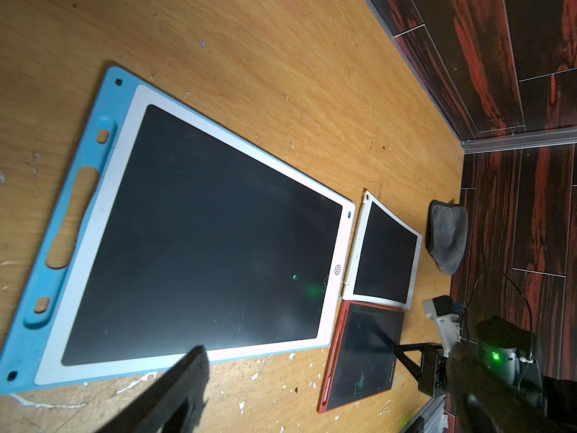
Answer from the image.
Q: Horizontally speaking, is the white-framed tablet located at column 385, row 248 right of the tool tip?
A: yes
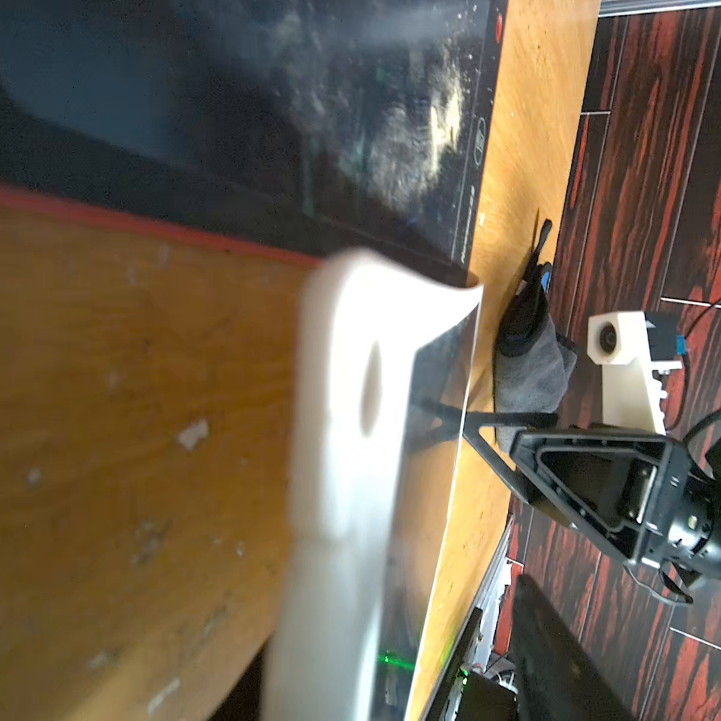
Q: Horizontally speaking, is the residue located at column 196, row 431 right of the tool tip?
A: no
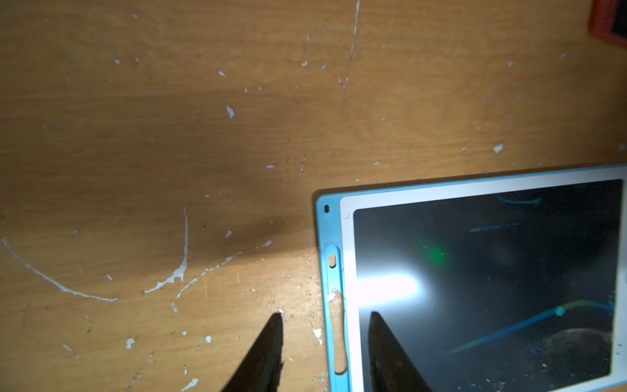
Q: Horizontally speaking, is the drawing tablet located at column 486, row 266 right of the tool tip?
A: yes
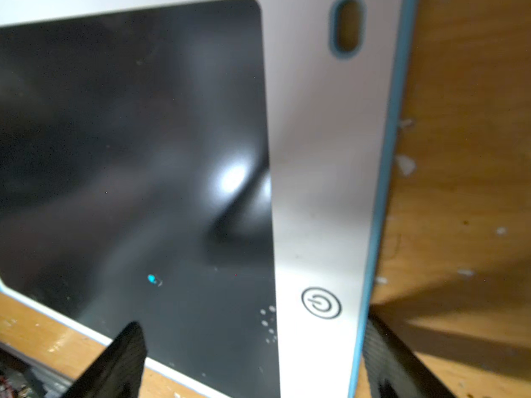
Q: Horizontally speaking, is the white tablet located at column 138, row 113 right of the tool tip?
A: no
